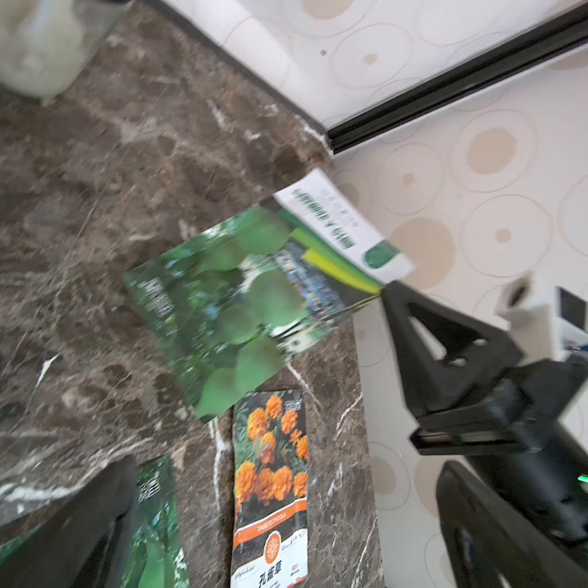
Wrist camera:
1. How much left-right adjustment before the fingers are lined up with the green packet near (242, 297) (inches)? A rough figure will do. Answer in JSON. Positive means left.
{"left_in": 1}
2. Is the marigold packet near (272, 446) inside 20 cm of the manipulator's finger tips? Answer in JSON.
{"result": false}
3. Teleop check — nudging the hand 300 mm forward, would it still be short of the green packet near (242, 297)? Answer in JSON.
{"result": false}
